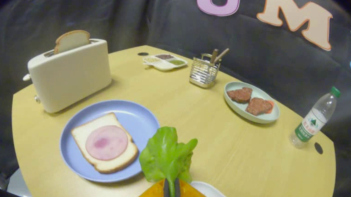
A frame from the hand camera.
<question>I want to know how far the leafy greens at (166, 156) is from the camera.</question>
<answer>About 14.1 centimetres from the camera.</answer>
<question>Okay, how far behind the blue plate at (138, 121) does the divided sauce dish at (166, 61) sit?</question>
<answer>Depth difference is 31.1 centimetres.</answer>
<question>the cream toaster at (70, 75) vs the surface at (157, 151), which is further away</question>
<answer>the cream toaster at (70, 75)</answer>
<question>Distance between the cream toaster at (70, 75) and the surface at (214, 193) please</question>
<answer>I get 42.7 centimetres.</answer>
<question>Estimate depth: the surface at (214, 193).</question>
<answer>The depth is 20.3 centimetres.</answer>
